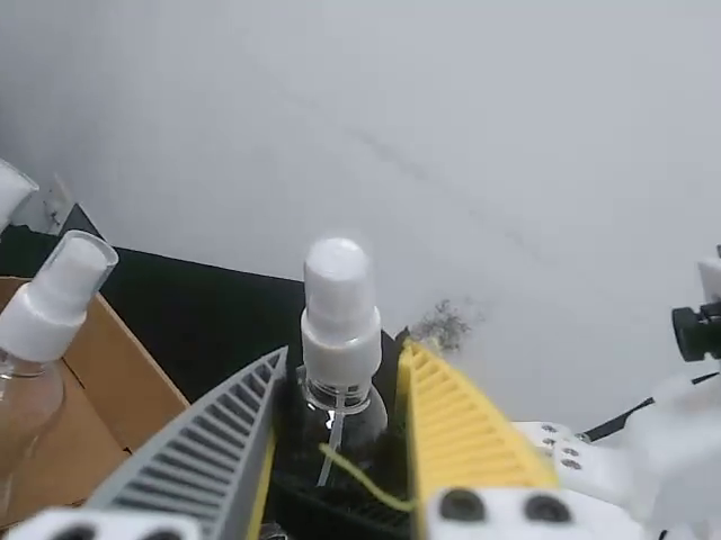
deeper of pixel (56,475) and pixel (25,189): Pixel (56,475)
pixel (343,430) z distance from camera: 12.7 centimeters
3D dist pixel (482,73) to pixel (25,189): 65.5 centimeters
farther target (pixel (417,240), pixel (72,174)): Pixel (72,174)
